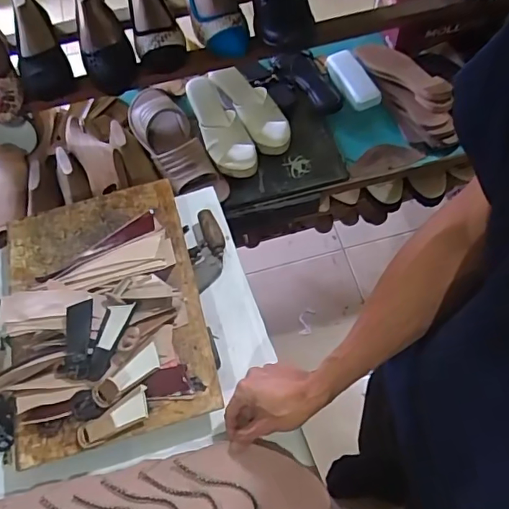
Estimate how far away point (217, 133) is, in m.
0.937
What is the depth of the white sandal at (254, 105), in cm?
99.4
